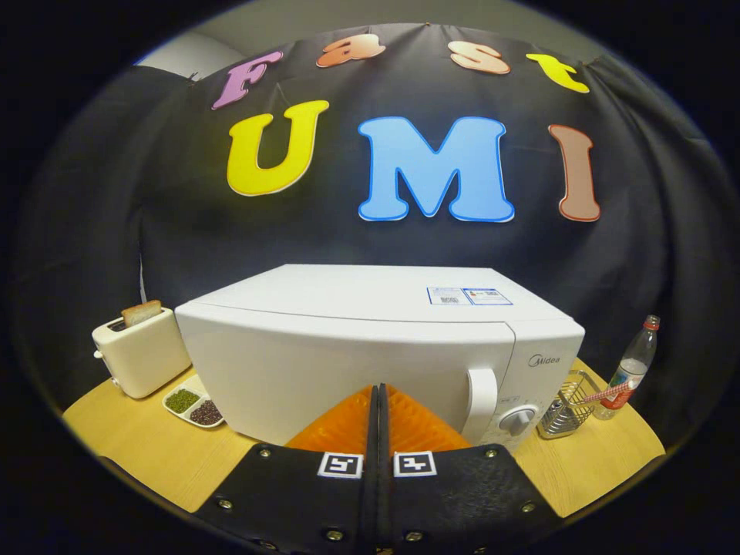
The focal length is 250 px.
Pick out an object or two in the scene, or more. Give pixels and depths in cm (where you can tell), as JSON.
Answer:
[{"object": "toaster", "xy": [141, 351]}, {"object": "closed microwave", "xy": [377, 347], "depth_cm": 16.5}, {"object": "counter", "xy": [139, 447]}, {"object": "door handle", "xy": [481, 401], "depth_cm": 14.3}]

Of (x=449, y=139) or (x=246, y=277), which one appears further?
(x=246, y=277)

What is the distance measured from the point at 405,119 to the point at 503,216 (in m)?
0.349

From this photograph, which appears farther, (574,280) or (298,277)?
(574,280)

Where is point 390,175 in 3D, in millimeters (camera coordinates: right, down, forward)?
(43, -262, 520)

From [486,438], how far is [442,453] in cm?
18.2

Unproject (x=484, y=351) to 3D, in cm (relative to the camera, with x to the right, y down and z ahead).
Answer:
(7.9, 5.9, 15.5)

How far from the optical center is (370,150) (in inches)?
20.37

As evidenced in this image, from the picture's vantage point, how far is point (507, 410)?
0.542 feet

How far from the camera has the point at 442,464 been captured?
2.26 inches

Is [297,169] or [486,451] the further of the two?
[297,169]

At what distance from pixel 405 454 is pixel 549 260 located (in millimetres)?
579

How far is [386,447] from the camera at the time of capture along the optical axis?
77 millimetres

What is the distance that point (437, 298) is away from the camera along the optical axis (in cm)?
23.4

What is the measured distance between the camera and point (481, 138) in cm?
45.3

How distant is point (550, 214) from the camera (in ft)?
1.479

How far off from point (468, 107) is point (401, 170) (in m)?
0.270

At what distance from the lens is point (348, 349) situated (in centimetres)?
16.9
